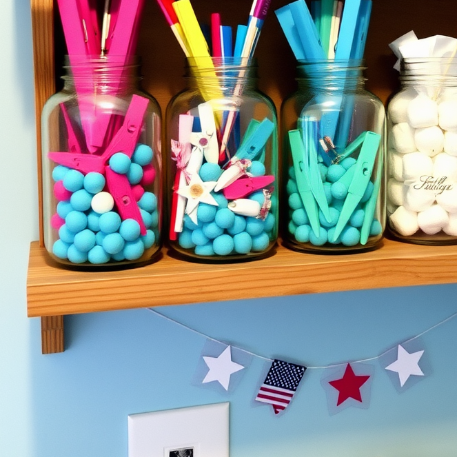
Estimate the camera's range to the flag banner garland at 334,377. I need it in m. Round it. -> Approximately 1.15 m
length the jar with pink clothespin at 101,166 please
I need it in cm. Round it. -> Approximately 17 cm
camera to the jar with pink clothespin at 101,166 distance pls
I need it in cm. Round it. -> Approximately 91 cm
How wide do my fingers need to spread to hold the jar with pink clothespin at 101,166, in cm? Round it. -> Approximately 9 cm
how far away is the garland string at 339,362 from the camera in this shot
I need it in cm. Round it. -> Approximately 115 cm
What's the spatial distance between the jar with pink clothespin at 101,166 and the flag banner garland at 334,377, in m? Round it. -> Approximately 0.36 m
